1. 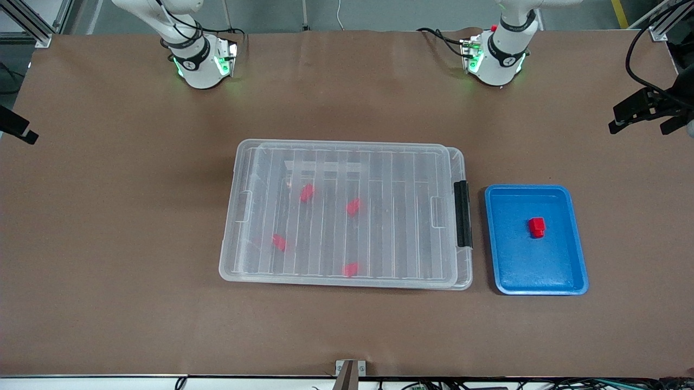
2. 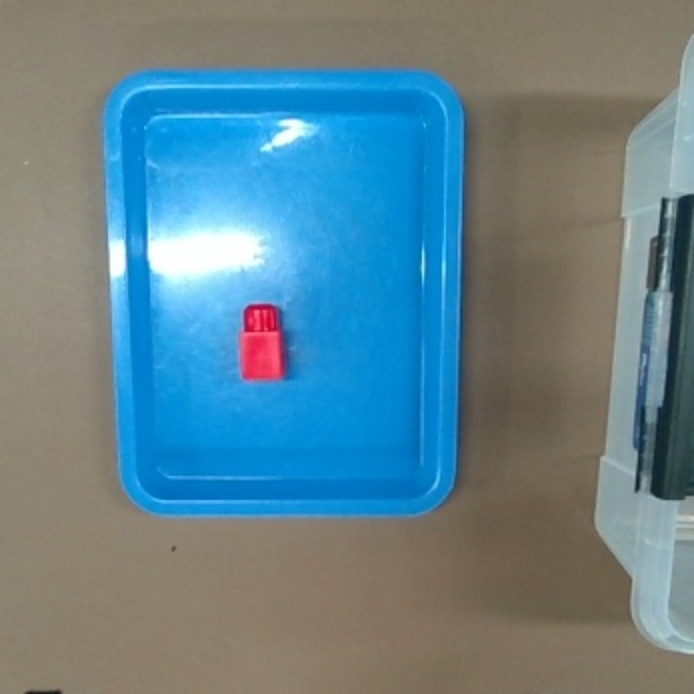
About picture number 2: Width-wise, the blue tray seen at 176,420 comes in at 264mm.
